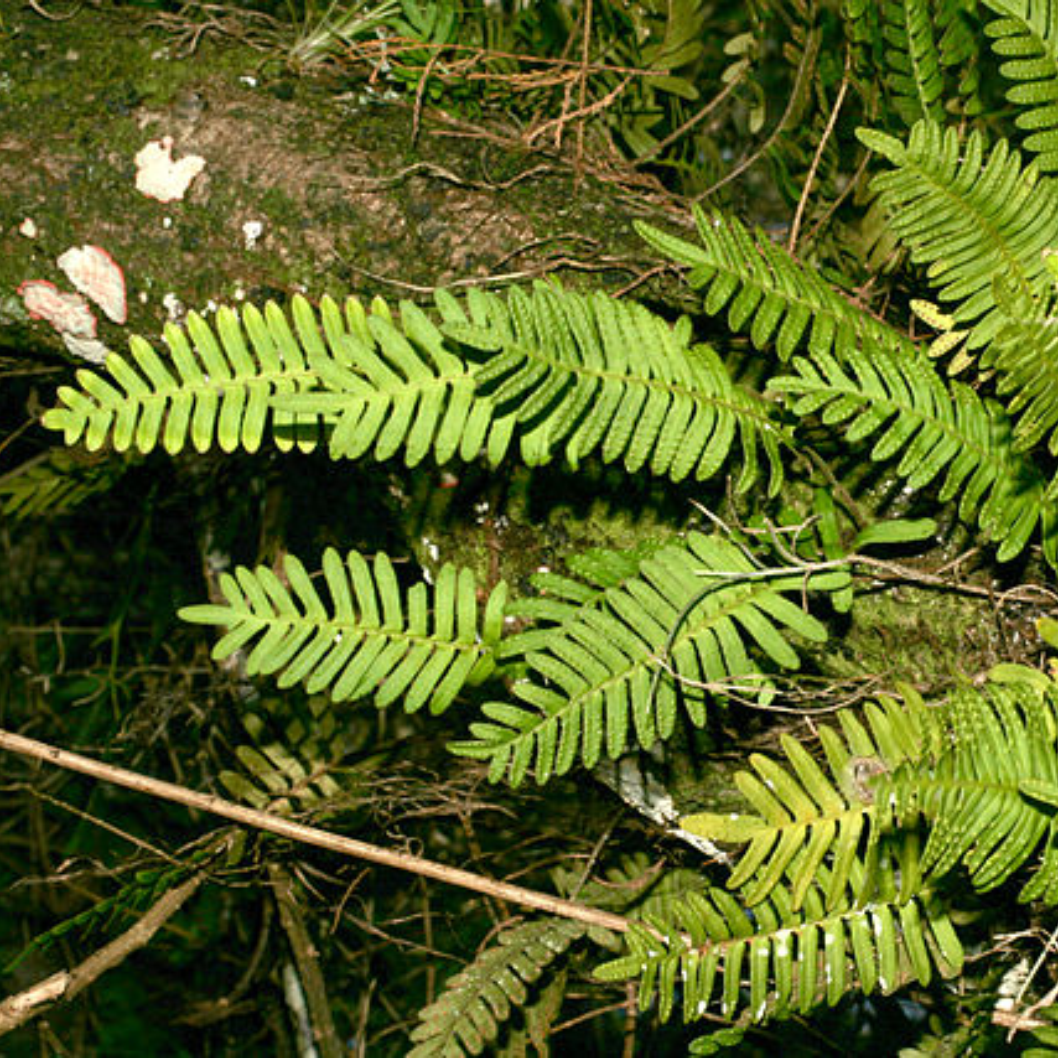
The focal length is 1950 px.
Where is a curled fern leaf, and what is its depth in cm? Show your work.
Position in the image: (642, 657)
Edges: (454, 751), (846, 573)
Size in pixels = √((846 − 454)² + (751 − 573)²) = 431 px
True size ≈ 8.7 cm
Depth = focal length × true size ÷ size in pixels = 1950 × 8.7 ÷ 431 = 39.4 cm
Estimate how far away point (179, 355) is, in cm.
39.2
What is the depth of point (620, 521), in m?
0.433
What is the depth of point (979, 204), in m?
0.404
